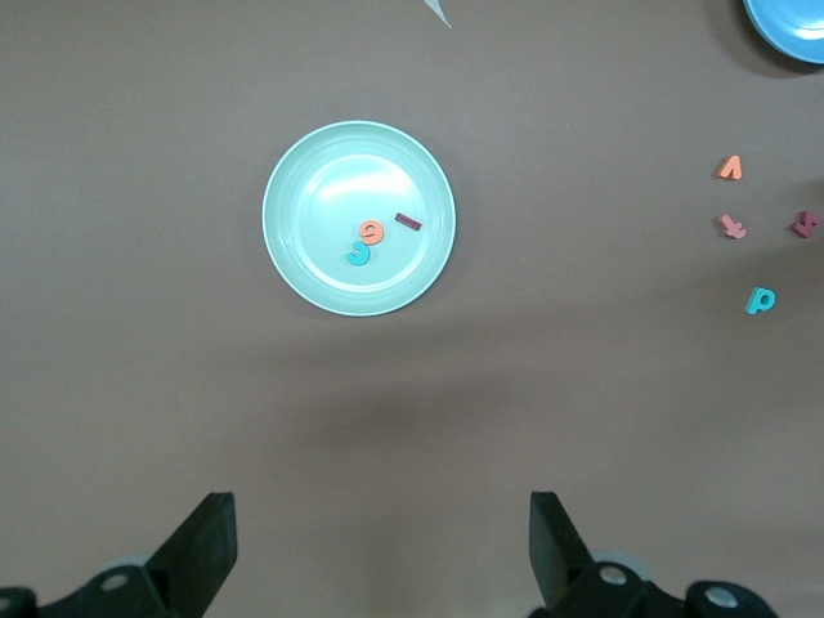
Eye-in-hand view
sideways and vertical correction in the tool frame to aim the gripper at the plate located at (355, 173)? left 0.053 m, then up 0.178 m
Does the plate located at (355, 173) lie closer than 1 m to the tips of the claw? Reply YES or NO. YES
